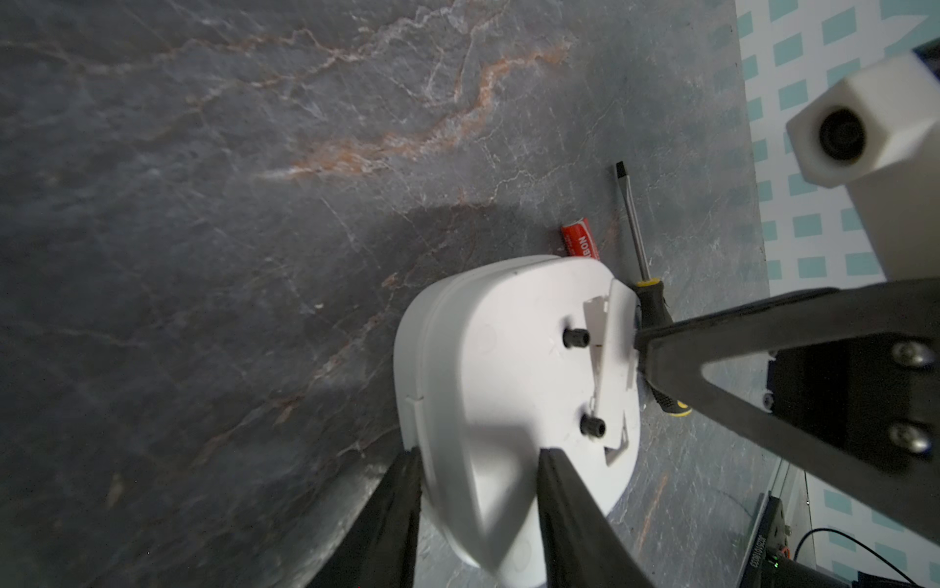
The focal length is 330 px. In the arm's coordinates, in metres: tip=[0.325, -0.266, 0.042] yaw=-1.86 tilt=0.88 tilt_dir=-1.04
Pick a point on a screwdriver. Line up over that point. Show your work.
Screwdriver: pixel (642, 265)
Where the gripper would land: (474, 471)
Offset right in the image ≈ 0.159 m
Offset up in the image ≈ 0.076 m
Image right, in the arm's axes = (cos(yaw), sin(yaw)) = (cos(-1.86), sin(-1.86)) = (-0.285, -0.958)
Image up, in the arm's axes = (-sin(yaw), cos(yaw)) = (0.958, -0.285)
Move = offset right × image right + offset up × image up = 0.159 × (-0.285, -0.958) + 0.076 × (0.958, -0.285) = (0.027, -0.174) m
New position = tip + move = (0.325, -0.266) + (0.027, -0.174) = (0.352, -0.440) m
Distance to move = √(0.027² + (-0.174)²) = 0.176 m
Already lined up (within 0.02 m)? 0.176 ≥ 0.02, so no
